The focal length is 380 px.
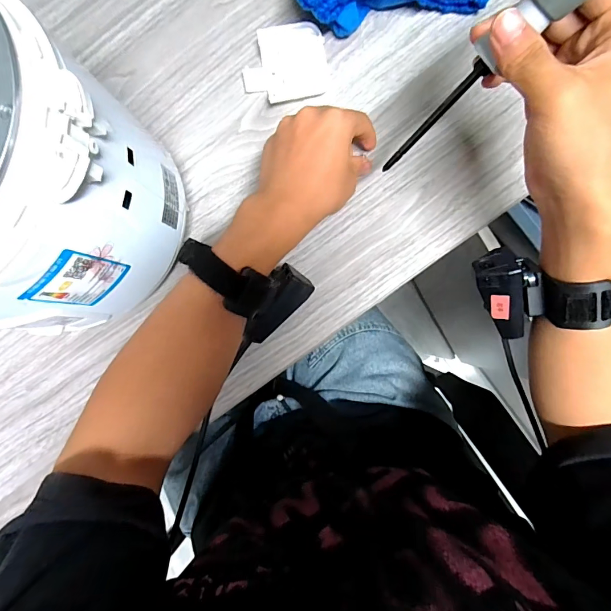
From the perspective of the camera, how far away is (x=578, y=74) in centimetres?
19.1

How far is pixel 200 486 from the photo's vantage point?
0.517 metres

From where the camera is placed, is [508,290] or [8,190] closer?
[8,190]

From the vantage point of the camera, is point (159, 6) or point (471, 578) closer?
point (471, 578)

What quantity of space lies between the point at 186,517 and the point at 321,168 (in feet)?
1.673

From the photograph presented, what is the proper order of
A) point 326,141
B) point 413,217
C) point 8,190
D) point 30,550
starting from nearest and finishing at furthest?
point 8,190 < point 30,550 < point 326,141 < point 413,217

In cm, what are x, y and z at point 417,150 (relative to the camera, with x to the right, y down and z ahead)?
(10.3, -14.3, 35.3)

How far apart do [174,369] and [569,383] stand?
0.281 m

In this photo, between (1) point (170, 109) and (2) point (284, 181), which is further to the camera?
(1) point (170, 109)

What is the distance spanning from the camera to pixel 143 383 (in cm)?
26.4

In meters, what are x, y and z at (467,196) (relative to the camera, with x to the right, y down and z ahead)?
(0.145, -0.098, 0.343)

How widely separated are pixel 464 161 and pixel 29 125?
1.060ft

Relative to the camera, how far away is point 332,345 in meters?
0.552

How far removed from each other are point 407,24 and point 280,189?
0.231 m

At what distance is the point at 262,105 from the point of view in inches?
14.68

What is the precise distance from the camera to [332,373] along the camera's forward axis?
0.538 meters

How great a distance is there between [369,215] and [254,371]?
18.0 centimetres

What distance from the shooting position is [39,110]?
18.8cm

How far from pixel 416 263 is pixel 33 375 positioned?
0.394 m

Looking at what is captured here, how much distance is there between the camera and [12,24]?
199 mm

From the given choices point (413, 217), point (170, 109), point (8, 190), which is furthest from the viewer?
point (170, 109)

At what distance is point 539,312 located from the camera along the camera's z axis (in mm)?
287

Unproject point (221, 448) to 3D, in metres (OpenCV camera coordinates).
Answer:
(-0.116, 0.198, 0.527)
